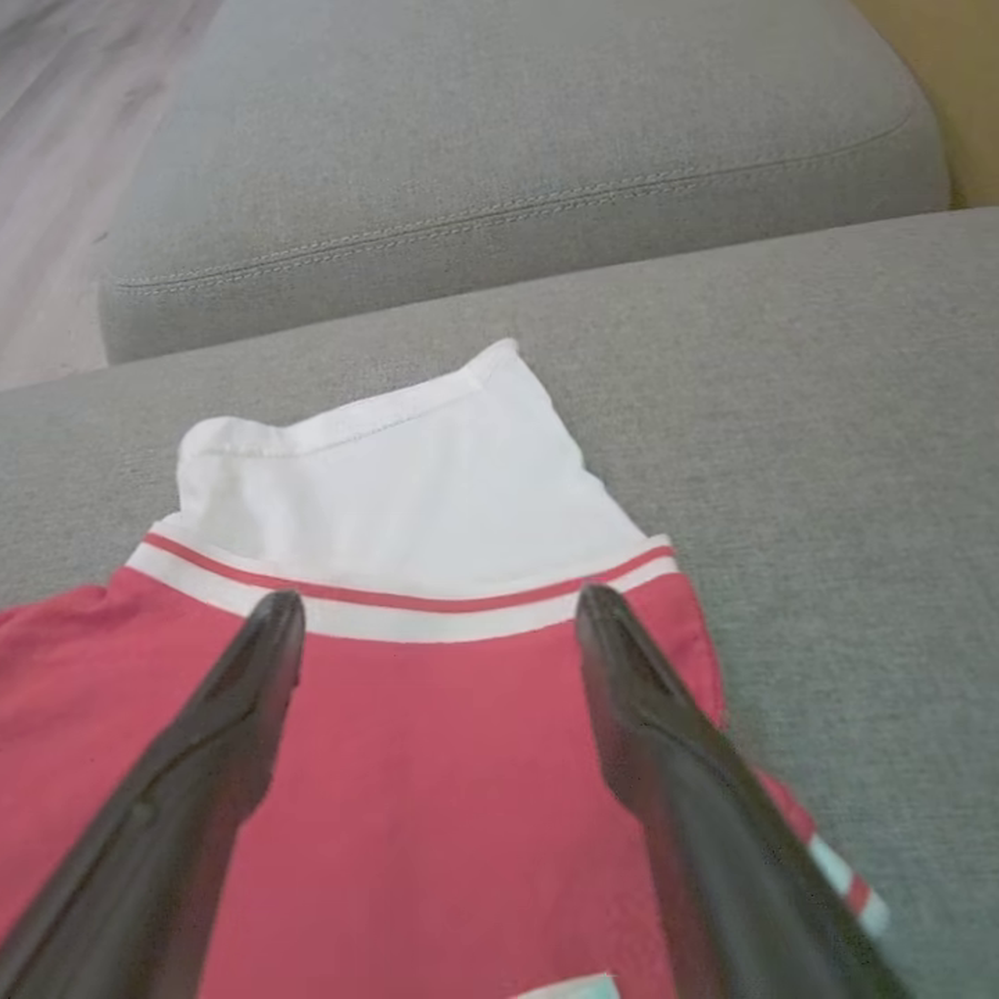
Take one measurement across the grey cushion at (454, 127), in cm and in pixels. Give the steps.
Actual size ≈ 50.3 cm
Edges: (129, 189), (887, 47)
Size in the image = √((887 - 129)² + (189 - 47)²) = 771 px
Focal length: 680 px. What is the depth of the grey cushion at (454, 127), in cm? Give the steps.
Depth = focal length · actual size / size in the image = 680 · 50.3 / 771 = 44.4 cm
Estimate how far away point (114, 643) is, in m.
0.20
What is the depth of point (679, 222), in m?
0.38
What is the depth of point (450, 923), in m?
0.14
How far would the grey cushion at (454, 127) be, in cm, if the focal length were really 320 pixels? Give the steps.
Depth = focal length · actual size / size in the image = 320 · 50.3 / 771 = 20.9 cm
